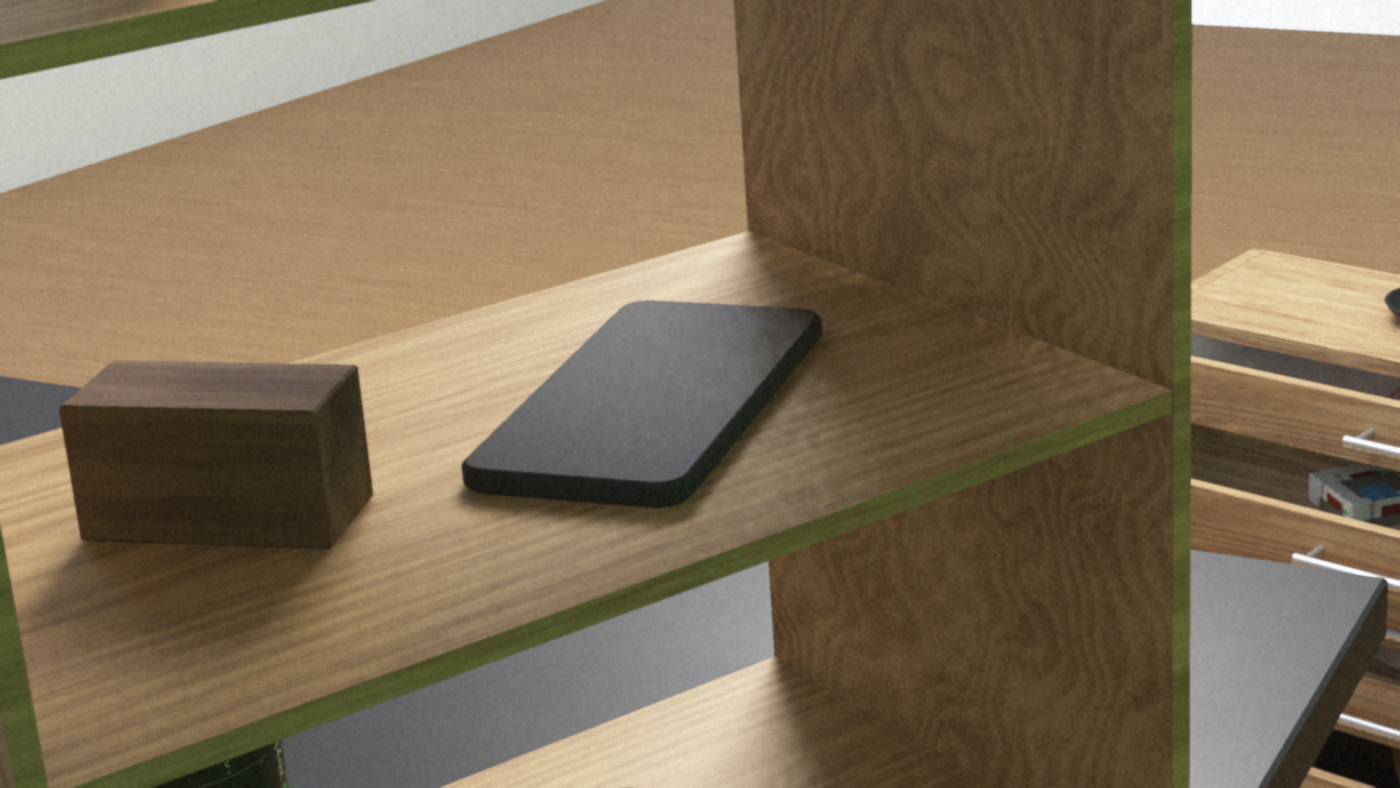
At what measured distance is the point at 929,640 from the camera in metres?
0.983

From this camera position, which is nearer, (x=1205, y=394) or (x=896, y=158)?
(x=896, y=158)

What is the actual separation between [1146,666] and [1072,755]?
6.2cm

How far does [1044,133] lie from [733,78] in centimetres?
433.8

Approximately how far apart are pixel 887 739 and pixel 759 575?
173 millimetres

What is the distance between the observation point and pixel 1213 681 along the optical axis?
1.050 metres

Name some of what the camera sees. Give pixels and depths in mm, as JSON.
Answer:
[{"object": "block", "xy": [218, 453], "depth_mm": 758}]

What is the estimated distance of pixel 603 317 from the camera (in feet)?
3.054

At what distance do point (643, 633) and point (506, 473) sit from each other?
34.6cm

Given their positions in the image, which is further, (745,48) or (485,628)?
(745,48)

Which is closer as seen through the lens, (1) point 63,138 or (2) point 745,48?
(2) point 745,48

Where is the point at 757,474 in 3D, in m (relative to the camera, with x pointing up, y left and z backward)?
(-0.024, -0.017, -0.793)

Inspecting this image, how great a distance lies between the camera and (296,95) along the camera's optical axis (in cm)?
523.1

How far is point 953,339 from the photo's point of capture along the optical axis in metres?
0.888

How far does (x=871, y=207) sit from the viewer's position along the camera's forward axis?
3.086 ft

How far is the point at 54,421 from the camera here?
4.588 feet

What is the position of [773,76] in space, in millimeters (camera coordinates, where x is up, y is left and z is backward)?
(117, -27, -969)

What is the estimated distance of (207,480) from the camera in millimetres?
762
